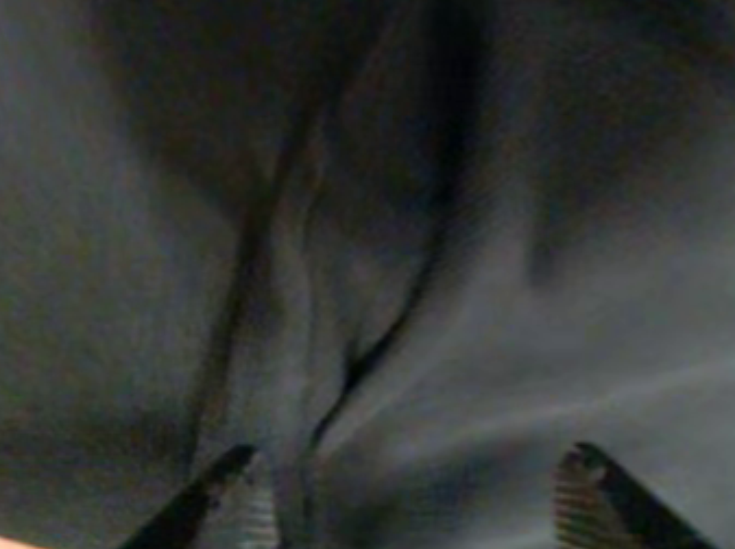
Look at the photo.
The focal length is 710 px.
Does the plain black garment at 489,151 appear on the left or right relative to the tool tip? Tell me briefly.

My answer: right.

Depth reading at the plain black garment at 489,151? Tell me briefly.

About 12.5 cm.

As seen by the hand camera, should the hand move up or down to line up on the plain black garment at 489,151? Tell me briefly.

The gripper should go up.

